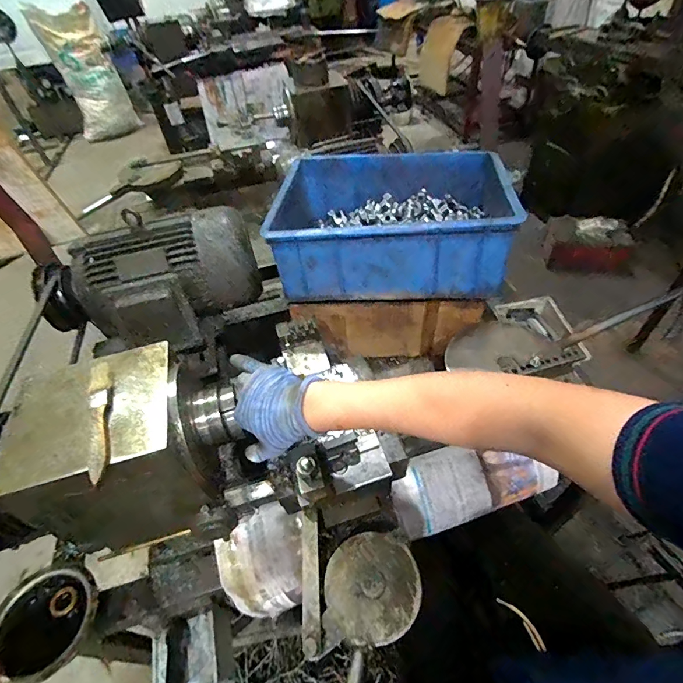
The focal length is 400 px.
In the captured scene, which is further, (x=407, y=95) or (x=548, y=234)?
(x=548, y=234)

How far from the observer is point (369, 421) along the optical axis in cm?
37.6

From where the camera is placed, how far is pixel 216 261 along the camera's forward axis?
696 millimetres

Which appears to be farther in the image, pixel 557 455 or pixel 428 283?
pixel 428 283

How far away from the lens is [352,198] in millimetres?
859

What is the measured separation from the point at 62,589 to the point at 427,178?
36.23 inches

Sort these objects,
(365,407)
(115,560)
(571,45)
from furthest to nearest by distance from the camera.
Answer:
(571,45) > (115,560) > (365,407)

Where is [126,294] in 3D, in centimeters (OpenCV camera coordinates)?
(-34.2, -7.5, 62.8)

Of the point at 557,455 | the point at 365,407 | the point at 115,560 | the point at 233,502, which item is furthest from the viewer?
the point at 115,560

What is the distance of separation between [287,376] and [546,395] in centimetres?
25.9

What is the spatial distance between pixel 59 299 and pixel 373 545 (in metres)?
0.676

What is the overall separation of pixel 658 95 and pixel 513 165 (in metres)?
0.852

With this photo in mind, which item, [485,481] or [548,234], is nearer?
[485,481]

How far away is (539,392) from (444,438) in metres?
0.089

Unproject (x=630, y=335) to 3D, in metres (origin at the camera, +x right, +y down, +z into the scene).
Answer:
(1.240, -0.024, 1.697)

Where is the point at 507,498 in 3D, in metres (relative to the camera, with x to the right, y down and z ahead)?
(0.261, 0.248, 0.623)

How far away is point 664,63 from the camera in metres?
1.608

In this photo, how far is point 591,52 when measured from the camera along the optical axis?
180.0cm

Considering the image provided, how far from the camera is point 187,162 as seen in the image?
1275 millimetres

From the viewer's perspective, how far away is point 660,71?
1624 millimetres

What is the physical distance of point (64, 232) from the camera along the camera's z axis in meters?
0.849

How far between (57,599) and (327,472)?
0.435 meters

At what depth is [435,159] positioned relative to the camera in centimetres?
78.8
